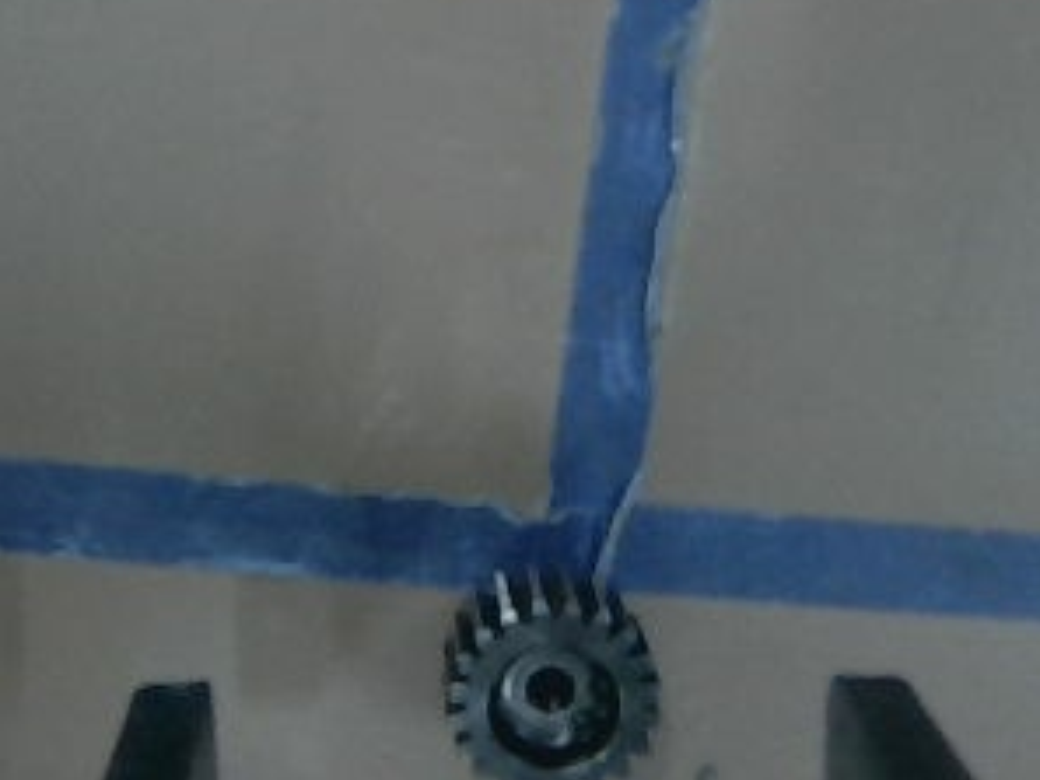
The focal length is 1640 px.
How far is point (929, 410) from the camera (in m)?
0.18
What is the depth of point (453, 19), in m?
0.17
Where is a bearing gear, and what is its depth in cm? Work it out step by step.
Pixel: (548, 662)
Edge pixels: (446, 685), (656, 685)
Size in the image = 656 - 446 = 210 px
Physical size ~ 2.3 cm
Distance = focal length * physical size / size in the image = 1640 * 2.3 / 210 = 18.0 cm
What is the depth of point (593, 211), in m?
0.17
